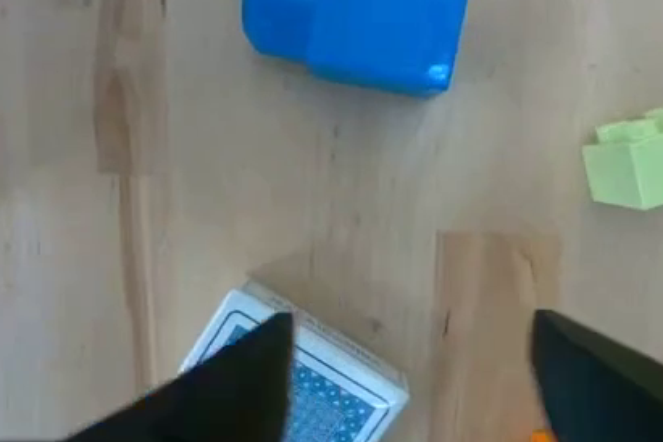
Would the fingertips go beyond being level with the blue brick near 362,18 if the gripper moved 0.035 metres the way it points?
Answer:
no
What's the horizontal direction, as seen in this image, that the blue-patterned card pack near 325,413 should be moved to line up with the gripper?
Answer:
right
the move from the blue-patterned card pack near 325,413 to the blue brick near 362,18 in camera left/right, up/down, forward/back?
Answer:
right 0.011 metres / up 0.109 metres / back 0.023 metres
